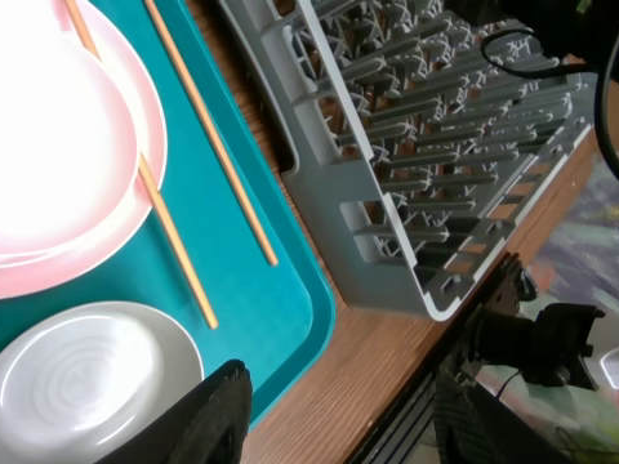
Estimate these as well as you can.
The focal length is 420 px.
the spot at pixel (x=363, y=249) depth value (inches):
13.9
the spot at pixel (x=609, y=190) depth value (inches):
32.2
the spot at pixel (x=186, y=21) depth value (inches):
11.9
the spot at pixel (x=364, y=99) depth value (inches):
15.0
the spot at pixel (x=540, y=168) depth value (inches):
19.2
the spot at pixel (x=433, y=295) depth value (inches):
14.8
